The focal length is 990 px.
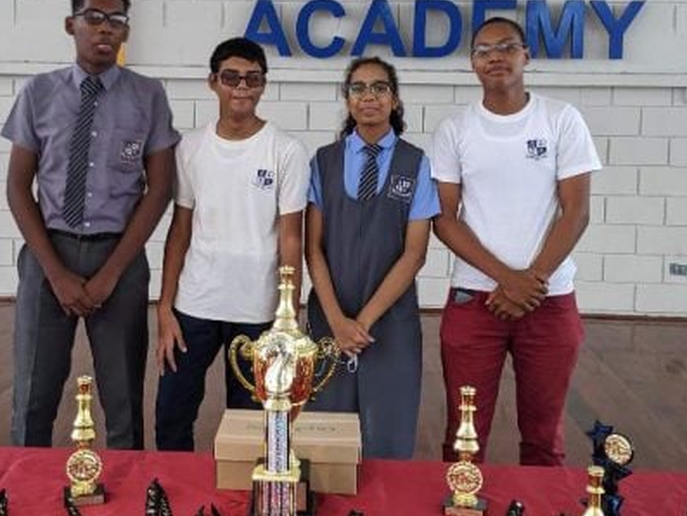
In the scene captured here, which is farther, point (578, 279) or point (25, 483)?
point (578, 279)

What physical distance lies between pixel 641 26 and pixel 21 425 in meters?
4.48

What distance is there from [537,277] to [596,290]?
12.2ft

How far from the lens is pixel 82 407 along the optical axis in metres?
1.68

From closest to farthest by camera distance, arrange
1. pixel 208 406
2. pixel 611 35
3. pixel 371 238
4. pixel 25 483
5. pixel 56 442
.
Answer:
pixel 25 483
pixel 371 238
pixel 56 442
pixel 208 406
pixel 611 35

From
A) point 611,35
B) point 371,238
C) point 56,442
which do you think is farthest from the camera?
point 611,35

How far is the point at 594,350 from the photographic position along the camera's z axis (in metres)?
5.15

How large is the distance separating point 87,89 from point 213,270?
24.4 inches

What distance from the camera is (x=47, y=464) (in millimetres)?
1670

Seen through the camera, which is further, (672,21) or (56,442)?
(672,21)

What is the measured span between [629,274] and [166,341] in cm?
412

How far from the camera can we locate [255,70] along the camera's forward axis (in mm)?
2385

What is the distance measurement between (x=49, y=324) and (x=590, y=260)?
407cm

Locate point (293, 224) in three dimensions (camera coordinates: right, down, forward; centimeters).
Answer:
(-13, -8, 245)

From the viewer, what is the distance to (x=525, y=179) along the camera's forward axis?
2497mm

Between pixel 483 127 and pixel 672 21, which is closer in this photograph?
pixel 483 127

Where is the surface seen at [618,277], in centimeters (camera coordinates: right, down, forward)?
(163, 12, 600)

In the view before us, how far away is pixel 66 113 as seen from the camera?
102 inches

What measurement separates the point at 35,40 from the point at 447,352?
13.5 feet

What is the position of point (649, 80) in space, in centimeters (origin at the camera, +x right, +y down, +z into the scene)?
(175, -102, 577)

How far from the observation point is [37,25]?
18.8 feet

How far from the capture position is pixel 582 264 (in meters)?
5.98

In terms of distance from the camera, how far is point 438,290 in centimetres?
602
